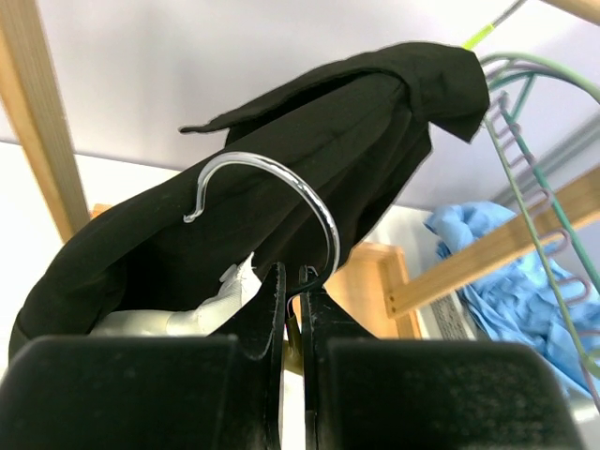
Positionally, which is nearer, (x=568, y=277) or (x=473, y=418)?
(x=473, y=418)

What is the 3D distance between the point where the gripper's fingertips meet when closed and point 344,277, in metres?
0.581

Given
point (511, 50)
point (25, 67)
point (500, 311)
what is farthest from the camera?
point (500, 311)

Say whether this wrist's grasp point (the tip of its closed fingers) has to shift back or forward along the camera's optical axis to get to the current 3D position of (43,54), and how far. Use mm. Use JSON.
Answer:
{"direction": "forward", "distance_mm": 89}

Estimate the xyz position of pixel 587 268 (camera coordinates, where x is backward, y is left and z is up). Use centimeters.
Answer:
(-33.3, -26.3, -3.7)

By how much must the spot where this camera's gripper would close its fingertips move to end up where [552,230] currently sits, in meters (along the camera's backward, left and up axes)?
(-0.228, -0.264, 0.018)

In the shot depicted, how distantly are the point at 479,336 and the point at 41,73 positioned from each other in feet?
2.196

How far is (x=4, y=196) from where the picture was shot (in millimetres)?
587

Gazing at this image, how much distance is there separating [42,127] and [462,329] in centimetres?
65.5

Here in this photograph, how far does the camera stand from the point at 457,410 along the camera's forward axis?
31 millimetres

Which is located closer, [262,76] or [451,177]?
[262,76]

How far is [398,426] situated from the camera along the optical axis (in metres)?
0.030

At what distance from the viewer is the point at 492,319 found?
2.002 feet

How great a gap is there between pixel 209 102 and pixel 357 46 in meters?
0.248

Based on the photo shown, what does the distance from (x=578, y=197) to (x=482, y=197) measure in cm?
53.3

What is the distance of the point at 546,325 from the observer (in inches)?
24.19

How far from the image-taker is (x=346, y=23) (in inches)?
19.77

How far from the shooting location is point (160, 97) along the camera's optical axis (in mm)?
579

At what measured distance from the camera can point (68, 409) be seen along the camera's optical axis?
1.21 inches

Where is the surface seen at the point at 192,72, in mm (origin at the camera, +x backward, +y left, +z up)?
(-546, 163, 234)

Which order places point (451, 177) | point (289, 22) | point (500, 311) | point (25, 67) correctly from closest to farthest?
point (25, 67)
point (289, 22)
point (500, 311)
point (451, 177)

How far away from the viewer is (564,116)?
685 millimetres

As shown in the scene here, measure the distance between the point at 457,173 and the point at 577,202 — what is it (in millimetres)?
434

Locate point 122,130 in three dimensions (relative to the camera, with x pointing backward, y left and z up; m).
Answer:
(-0.632, 0.311, 0.170)

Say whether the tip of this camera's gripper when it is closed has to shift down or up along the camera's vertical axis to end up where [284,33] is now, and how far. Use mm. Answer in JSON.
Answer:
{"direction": "up", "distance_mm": 292}

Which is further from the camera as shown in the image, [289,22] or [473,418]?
[289,22]

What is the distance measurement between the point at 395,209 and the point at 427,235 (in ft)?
0.325
